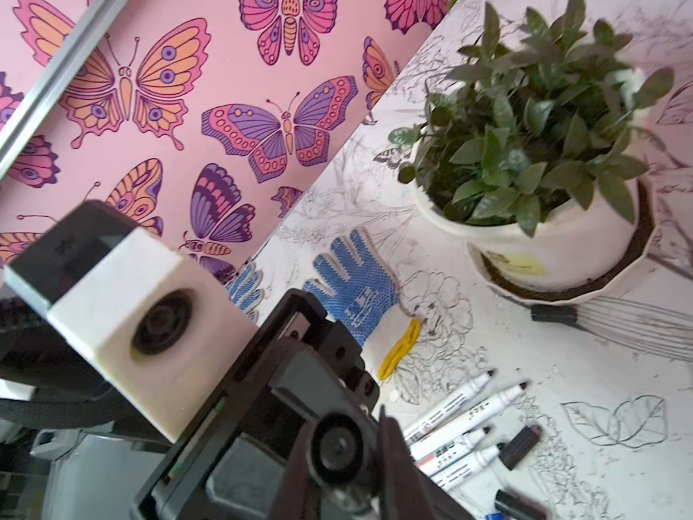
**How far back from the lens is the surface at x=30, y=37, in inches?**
Somewhere near 18.9 inches.

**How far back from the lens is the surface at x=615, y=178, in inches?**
Somewhere near 7.1 inches.

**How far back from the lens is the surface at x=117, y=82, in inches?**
Somewhere near 21.3 inches.

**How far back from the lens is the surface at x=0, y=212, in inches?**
Somewhere near 22.4 inches.

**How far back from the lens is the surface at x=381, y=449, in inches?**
Somewhere near 3.3 inches.

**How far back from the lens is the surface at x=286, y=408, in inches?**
Somewhere near 5.9 inches.

